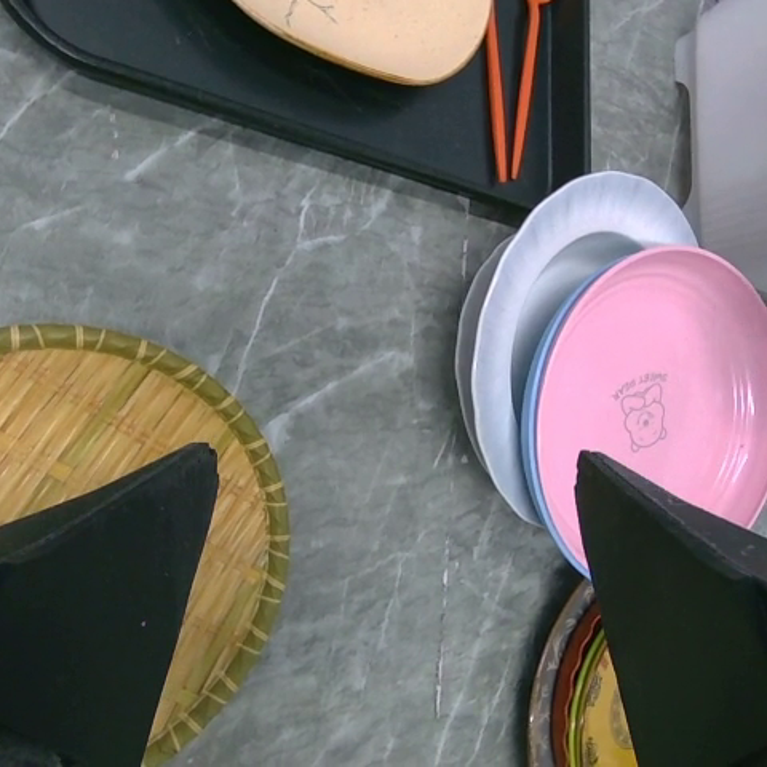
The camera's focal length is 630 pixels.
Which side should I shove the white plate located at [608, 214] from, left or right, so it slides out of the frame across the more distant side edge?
right
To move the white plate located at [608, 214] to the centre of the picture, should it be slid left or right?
left
